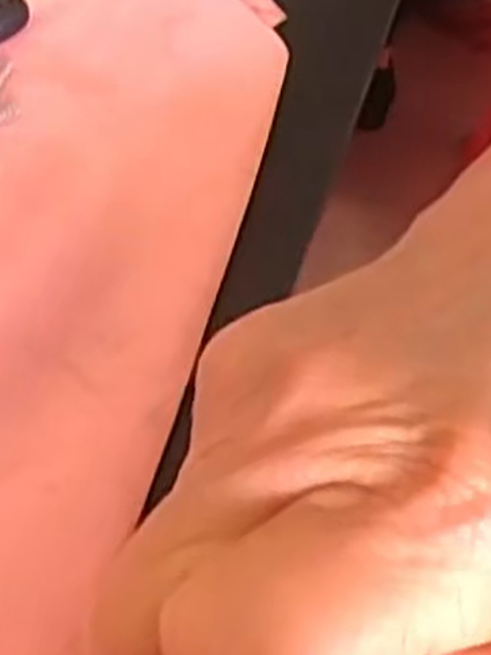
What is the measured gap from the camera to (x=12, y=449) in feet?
0.670

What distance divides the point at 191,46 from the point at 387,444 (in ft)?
0.535

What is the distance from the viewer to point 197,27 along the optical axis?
272mm

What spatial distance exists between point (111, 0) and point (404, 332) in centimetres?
16.4

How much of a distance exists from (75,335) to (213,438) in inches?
2.83

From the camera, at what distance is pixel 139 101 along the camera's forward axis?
0.262 meters

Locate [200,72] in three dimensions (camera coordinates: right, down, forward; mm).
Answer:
(-12, -67, 267)

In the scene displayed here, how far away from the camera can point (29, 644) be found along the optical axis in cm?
18.4

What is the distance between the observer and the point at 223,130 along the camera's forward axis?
0.259 metres

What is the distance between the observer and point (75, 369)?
216mm

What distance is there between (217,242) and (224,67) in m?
0.056

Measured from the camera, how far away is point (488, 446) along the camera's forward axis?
133mm

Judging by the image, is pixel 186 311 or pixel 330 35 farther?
pixel 330 35

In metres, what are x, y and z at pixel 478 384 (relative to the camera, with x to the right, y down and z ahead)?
(0.032, 0.008, 0.144)

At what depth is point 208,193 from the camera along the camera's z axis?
24.8 cm

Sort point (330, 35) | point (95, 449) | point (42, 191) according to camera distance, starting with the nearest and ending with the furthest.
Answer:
point (95, 449), point (42, 191), point (330, 35)

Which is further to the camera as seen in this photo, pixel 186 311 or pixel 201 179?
pixel 201 179

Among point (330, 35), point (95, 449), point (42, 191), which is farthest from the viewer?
point (330, 35)

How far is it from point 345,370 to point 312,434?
1.0 cm

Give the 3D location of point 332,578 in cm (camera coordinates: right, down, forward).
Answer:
(1.1, 3.1, 13.1)

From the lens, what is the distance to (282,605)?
0.131 m
